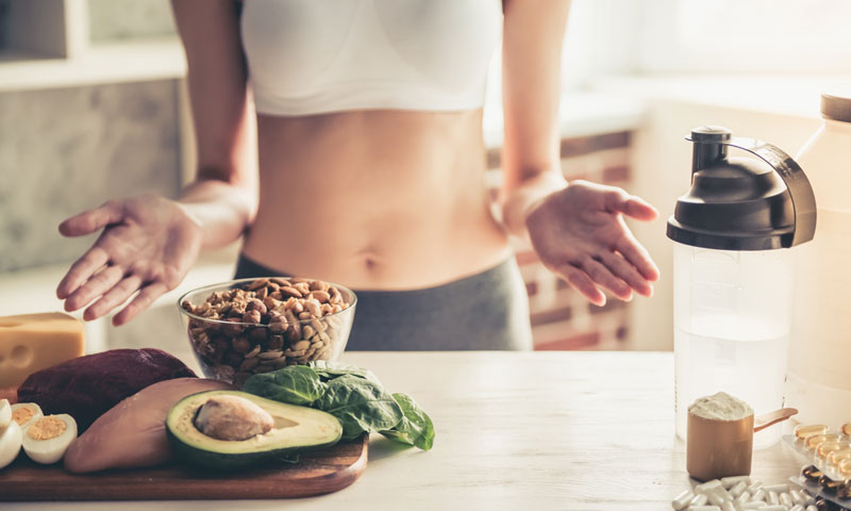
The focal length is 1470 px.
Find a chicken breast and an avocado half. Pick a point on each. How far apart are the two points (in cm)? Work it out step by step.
Chicken breast: pixel (133, 429), depth: about 97.2 cm
Avocado half: pixel (257, 446), depth: about 95.8 cm
Difference in the image plane: about 8.5 cm
Depth difference = 97.2 - 95.8 = 1.4 cm
Total distance = sqrt(difference in the image plane^2 + depth difference^2) = sqrt(8.5^2 + 1.4^2) = 8.6 cm
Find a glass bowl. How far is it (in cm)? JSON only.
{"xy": [265, 324], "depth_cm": 102.9}
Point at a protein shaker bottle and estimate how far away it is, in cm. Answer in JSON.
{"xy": [737, 270], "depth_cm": 106.7}
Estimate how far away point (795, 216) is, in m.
1.00
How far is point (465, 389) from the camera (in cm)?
114.1
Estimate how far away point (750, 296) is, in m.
1.07
